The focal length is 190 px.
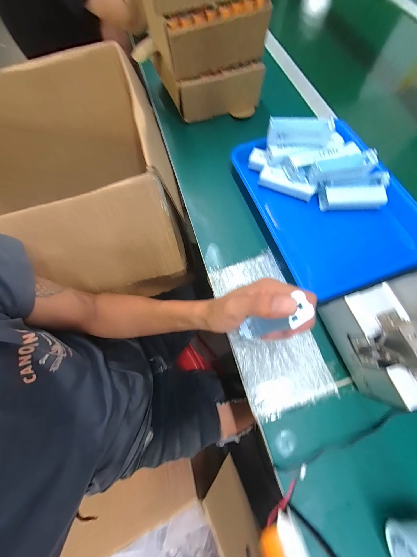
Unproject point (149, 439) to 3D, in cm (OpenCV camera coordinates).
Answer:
(-11.7, 31.8, 38.5)

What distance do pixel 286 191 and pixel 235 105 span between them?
27.2 cm

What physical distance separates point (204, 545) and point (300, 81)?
1264 mm

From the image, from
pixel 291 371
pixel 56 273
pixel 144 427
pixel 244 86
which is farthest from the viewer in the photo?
pixel 244 86

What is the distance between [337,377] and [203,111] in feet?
1.946

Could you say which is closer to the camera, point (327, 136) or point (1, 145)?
point (327, 136)

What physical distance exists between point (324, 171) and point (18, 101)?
648 millimetres

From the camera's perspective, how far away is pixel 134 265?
354 mm

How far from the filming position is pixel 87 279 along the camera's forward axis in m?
0.345

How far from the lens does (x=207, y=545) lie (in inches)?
22.13

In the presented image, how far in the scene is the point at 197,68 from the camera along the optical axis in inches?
15.43

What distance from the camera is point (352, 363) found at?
0.261m

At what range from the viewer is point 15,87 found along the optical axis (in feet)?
1.310

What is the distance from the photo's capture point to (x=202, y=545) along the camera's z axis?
554 millimetres

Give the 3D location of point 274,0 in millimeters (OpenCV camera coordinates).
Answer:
(304, -1270, 891)

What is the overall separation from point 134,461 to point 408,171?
4.277ft

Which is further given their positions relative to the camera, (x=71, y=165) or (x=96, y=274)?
(x=71, y=165)

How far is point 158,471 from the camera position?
1.682 feet

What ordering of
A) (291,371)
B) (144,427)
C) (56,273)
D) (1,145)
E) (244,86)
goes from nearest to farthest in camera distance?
(291,371), (56,273), (144,427), (244,86), (1,145)

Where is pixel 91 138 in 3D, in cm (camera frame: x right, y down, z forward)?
(-29.0, -34.6, 48.4)

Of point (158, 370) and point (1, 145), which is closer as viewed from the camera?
point (158, 370)

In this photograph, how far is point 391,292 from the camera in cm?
22.9

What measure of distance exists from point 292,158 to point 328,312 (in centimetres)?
26.8
